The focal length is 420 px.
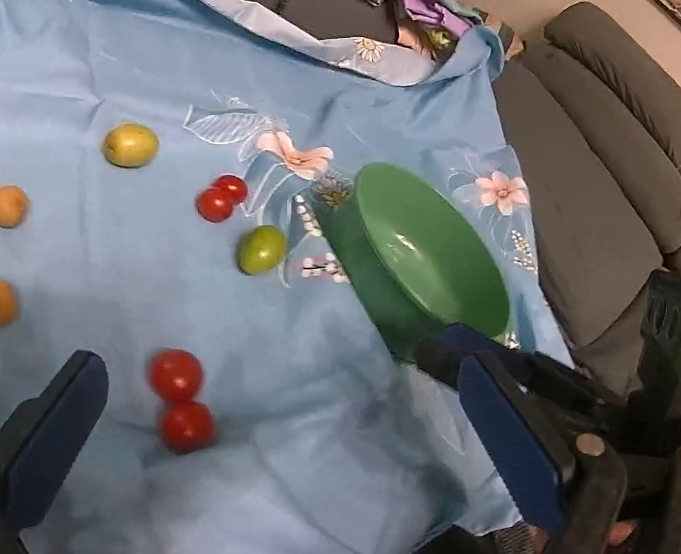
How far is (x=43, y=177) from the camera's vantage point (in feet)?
0.779

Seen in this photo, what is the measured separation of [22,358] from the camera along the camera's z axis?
0.571 ft

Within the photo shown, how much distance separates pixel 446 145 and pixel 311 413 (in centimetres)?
73.0

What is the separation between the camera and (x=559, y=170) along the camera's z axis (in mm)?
880

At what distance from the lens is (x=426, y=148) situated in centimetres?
81.8

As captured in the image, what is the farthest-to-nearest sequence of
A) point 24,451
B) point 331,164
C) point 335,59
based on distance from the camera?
point 335,59 > point 331,164 > point 24,451

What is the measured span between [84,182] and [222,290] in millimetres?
132

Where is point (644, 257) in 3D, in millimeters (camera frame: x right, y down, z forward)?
(756, -24, 844)

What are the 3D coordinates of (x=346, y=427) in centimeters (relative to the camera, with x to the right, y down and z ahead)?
(0.6, 10.5, 28.2)

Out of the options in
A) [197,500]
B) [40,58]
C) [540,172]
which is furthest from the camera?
[540,172]

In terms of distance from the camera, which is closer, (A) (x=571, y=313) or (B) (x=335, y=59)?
(B) (x=335, y=59)

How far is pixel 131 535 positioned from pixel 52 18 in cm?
46.0

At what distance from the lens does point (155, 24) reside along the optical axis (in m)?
0.459

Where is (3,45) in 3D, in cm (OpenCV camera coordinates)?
(-30.1, -20.4, 24.6)

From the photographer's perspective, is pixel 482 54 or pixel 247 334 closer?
pixel 247 334

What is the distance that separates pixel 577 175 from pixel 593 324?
1.156 feet

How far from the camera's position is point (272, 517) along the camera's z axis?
19.4 cm

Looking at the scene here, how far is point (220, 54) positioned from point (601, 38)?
3.668 feet

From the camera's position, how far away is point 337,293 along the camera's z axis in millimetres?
330

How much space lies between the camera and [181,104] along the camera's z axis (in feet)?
1.115

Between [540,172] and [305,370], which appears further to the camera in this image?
[540,172]

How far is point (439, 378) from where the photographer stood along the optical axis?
206 mm

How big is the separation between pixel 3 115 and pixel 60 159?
60 mm
